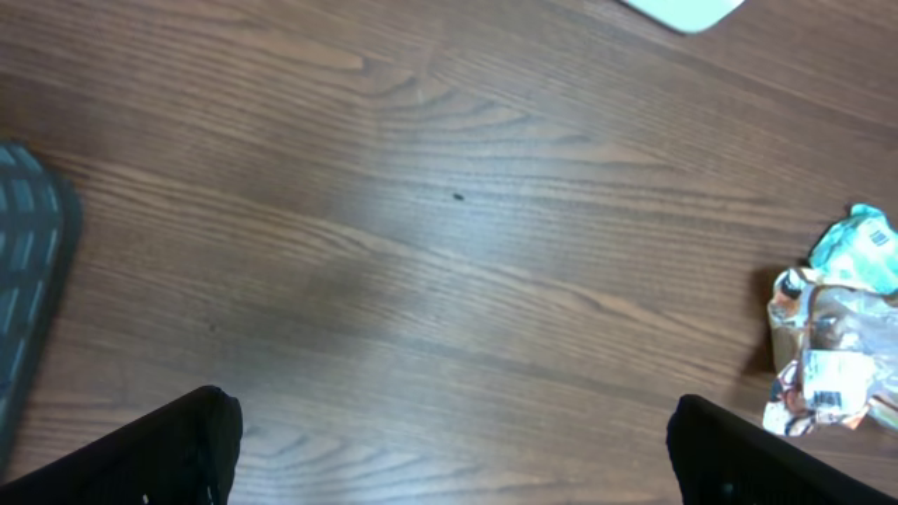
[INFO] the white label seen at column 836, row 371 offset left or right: 30.6 cm to the right
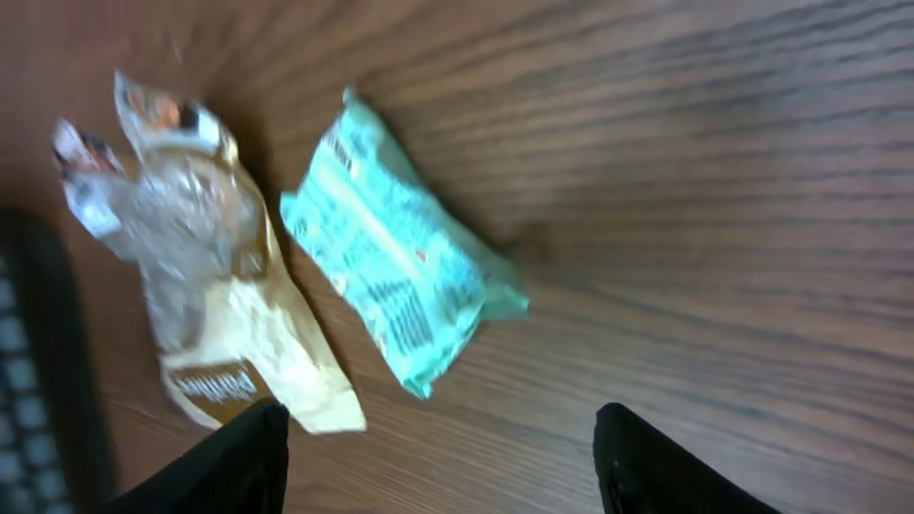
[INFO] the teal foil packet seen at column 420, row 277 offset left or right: 1.4 cm to the left
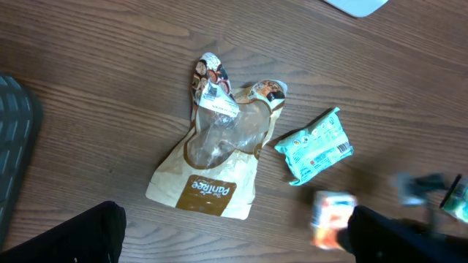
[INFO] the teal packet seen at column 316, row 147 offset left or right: 12.0 cm to the right
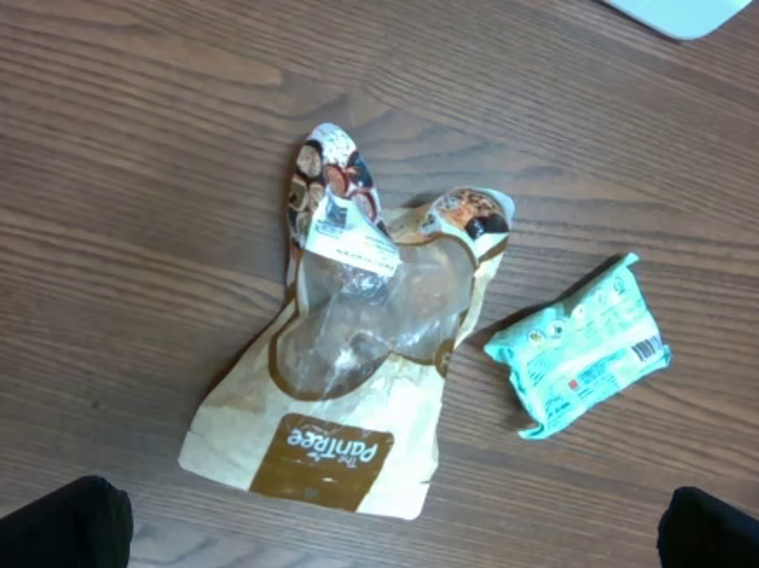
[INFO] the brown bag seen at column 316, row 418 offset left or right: 4.1 cm to the left
